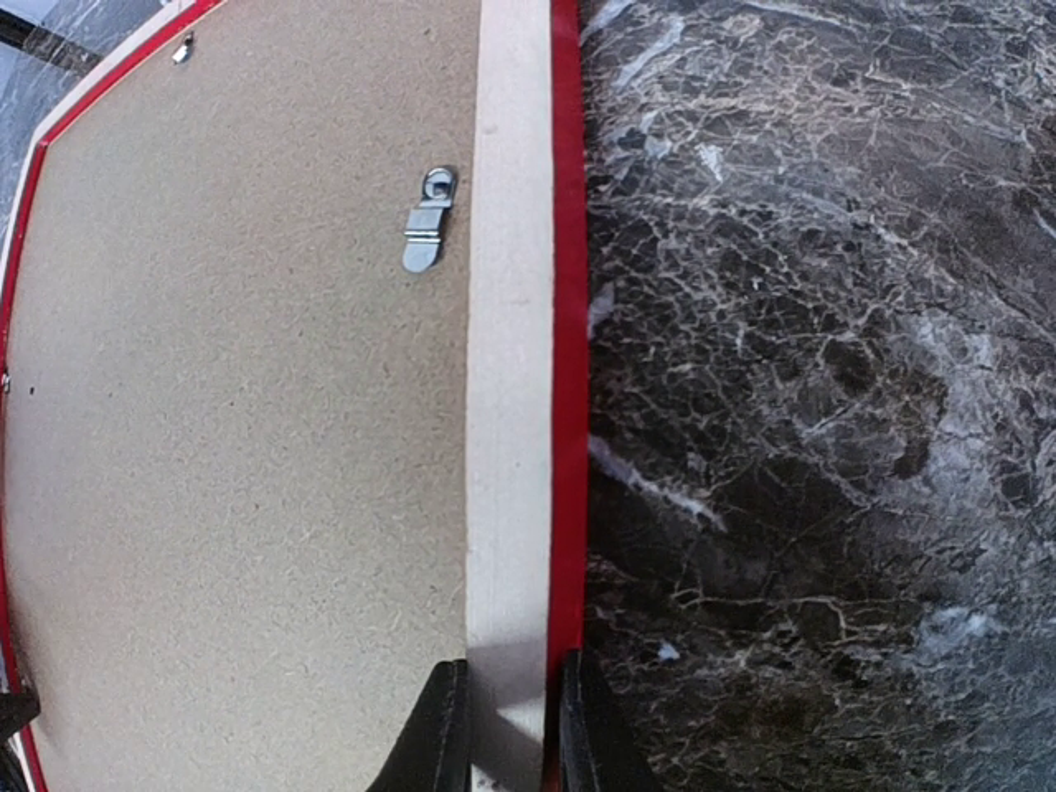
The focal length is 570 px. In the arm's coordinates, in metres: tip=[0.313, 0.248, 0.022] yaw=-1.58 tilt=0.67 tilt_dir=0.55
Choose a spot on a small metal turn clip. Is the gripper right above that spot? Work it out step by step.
Small metal turn clip: pixel (423, 230)
Where the gripper would land: (515, 683)
Offset right in the image ≈ -0.021 m
Offset up in the image ≈ 0.089 m
Image right, in the arm's axes = (cos(yaw), sin(yaw)) = (cos(-1.58), sin(-1.58)) = (-0.009, -1.000)
Image up, in the arm's axes = (-sin(yaw), cos(yaw)) = (1.000, -0.009)
Move = offset right · image right + offset up · image up = -0.021 · (-0.009, -1.000) + 0.089 · (1.000, -0.009) = (0.089, 0.020) m
Target = tip + move = (0.313, 0.248) + (0.089, 0.020) = (0.402, 0.268) m
Distance to move = √(0.089² + 0.020²) = 0.091 m
Lined up (within 0.02 m)? 0.091 ≥ 0.02, so no
